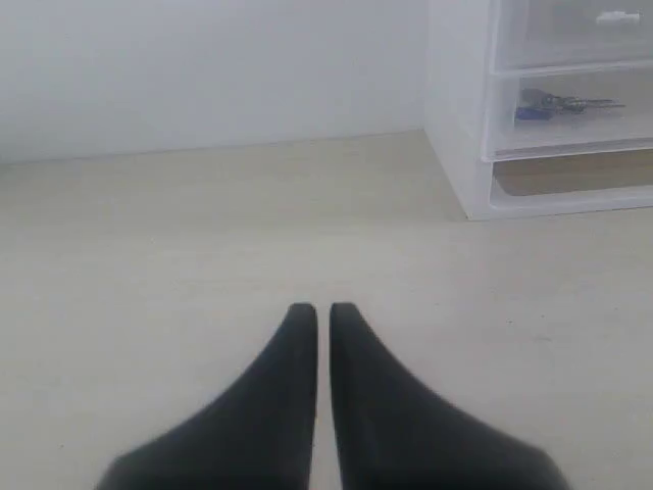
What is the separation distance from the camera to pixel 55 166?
0.63 meters

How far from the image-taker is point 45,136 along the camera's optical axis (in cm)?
62.8

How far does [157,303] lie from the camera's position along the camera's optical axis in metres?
0.39

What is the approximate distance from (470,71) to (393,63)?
7.18 inches

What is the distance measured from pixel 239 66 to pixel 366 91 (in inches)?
6.07

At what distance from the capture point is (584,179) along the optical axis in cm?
52.3

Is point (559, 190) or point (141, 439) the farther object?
point (559, 190)

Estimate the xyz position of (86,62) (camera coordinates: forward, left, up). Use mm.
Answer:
(580, 272, 182)

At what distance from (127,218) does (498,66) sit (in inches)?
14.62

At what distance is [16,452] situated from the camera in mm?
290

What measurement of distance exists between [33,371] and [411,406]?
350mm

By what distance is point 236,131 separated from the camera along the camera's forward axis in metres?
0.63

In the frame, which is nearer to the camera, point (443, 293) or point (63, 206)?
point (443, 293)

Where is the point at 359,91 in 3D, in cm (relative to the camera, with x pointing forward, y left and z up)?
(61.1, -4.3, 15.9)

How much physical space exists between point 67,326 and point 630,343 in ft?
1.30

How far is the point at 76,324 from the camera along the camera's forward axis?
14.89 inches

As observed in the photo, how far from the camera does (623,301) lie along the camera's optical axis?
0.37 meters

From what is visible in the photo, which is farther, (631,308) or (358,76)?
(358,76)

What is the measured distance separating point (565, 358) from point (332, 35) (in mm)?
417

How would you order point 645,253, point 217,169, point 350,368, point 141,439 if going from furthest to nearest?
point 217,169, point 645,253, point 141,439, point 350,368

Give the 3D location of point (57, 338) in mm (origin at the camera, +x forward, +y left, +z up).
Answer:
(367, 193, -84)

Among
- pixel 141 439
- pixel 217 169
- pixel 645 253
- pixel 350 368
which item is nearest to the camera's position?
pixel 350 368

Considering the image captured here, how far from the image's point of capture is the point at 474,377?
31.8 cm
